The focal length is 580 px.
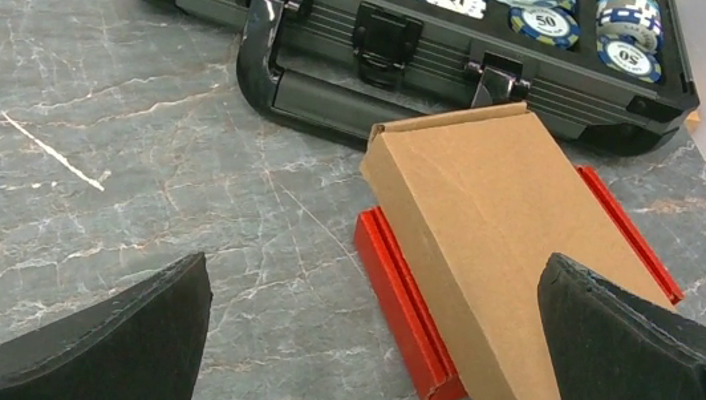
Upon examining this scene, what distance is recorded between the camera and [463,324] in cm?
20.0

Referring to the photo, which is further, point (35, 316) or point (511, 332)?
point (35, 316)

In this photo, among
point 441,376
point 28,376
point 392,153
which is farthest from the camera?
point 392,153

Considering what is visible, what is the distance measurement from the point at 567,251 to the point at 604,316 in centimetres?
12.1

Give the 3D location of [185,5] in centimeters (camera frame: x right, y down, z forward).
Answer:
(-9.2, -10.7, 32.1)

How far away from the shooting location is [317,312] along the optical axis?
9.59 inches

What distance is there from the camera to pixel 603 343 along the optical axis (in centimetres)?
10.5

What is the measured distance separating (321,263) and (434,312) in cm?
6.4

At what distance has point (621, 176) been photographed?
326 millimetres

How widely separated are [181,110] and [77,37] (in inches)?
3.07

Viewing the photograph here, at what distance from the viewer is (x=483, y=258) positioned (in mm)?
210

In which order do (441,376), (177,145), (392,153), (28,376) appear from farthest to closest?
(177,145) → (392,153) → (441,376) → (28,376)

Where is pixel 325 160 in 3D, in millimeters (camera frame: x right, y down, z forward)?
(-14, -20, 297)

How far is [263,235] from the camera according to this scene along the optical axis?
262 mm

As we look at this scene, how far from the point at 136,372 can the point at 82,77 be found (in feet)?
0.795

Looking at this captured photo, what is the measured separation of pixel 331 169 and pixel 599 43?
0.167 m

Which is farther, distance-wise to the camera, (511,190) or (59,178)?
(59,178)

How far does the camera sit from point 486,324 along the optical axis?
0.193 meters

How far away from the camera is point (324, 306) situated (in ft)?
0.806

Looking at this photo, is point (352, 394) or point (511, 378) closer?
point (511, 378)

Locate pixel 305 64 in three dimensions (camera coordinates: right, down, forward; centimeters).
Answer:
(-2.6, -7.6, 32.4)

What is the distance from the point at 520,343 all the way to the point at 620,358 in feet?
0.318

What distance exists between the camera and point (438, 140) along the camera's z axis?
24.3 cm
